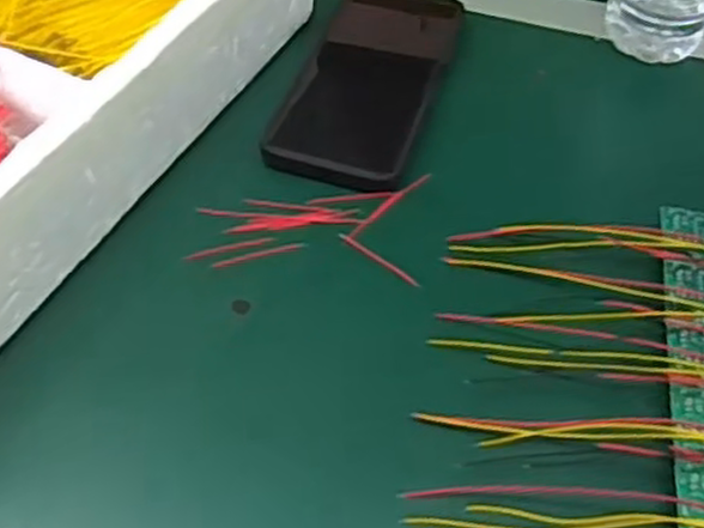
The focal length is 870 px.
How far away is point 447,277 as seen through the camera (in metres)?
0.428

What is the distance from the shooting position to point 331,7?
55.4 centimetres

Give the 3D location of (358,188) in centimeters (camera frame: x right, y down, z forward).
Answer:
(0.4, -4.2, 46.7)

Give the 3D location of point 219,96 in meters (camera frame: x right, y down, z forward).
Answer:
(-0.075, -0.097, 0.492)

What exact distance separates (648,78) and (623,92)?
1.9cm

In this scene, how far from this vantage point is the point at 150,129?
0.442m

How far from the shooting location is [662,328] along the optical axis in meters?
0.401

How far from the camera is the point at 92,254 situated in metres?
0.437

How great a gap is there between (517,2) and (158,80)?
0.831 ft

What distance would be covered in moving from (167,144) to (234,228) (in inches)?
2.37

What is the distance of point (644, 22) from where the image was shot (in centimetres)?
54.8

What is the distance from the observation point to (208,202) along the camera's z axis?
460 millimetres

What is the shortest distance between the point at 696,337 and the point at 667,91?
21.1 cm

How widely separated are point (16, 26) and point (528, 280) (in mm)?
300

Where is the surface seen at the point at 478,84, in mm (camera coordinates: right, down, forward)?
(83, -118, 553)

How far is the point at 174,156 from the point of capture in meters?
0.472

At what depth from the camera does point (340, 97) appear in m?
0.497

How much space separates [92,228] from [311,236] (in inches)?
4.22
